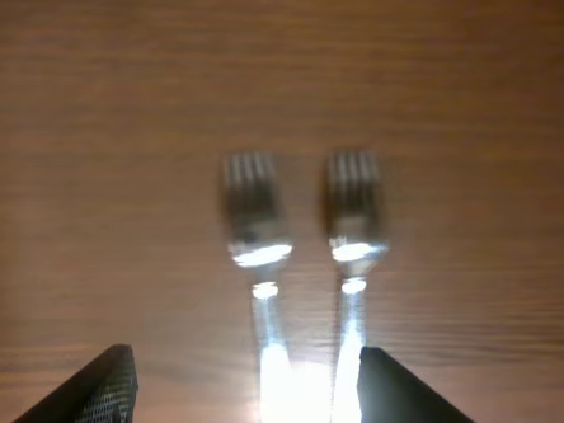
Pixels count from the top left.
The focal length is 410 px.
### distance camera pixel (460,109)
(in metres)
The depth is 0.24 m.

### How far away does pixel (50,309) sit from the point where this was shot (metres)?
I'd estimate 0.21 m.

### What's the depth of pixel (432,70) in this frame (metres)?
About 0.23 m.

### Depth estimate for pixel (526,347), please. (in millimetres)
I'd estimate 282 mm.

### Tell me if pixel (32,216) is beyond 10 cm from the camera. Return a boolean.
True

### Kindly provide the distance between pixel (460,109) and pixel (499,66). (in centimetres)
It comes to 3 cm.

